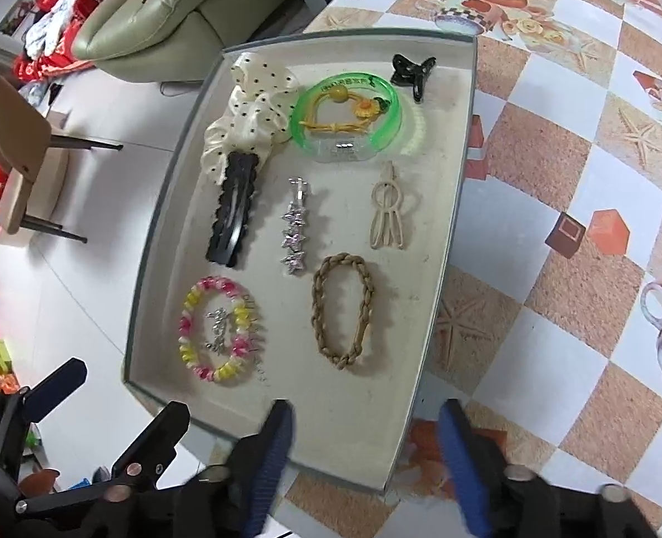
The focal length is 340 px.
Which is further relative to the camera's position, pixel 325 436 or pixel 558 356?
pixel 325 436

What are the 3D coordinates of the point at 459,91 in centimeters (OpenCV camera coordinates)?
(8.5, -12.9, 20.7)

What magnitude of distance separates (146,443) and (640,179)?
320 mm

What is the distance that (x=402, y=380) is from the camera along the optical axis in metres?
0.19

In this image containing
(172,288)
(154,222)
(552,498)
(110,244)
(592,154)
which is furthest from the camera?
(110,244)

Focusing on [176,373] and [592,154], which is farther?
[176,373]

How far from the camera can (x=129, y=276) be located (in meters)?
1.10

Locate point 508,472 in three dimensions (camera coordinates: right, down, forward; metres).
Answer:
(0.043, 0.049, 0.064)

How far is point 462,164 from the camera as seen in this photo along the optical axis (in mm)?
166

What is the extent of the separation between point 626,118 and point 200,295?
1.125 ft

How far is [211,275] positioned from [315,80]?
17.2 cm

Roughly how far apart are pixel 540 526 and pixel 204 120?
0.32 metres

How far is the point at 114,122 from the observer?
4.501 ft

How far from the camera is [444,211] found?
19.6 centimetres

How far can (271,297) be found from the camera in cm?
22.1

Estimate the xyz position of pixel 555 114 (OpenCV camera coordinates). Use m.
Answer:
(0.149, -0.115, 0.182)

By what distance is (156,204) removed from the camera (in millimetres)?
236

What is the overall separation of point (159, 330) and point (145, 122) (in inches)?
55.04

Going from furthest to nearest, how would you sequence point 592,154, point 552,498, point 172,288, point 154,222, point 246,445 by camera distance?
point 172,288 → point 154,222 → point 592,154 → point 246,445 → point 552,498

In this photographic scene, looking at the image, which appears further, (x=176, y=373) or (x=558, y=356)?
(x=176, y=373)

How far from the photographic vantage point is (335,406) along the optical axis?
19.6 cm

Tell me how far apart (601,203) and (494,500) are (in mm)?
196

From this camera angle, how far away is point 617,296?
15.1cm
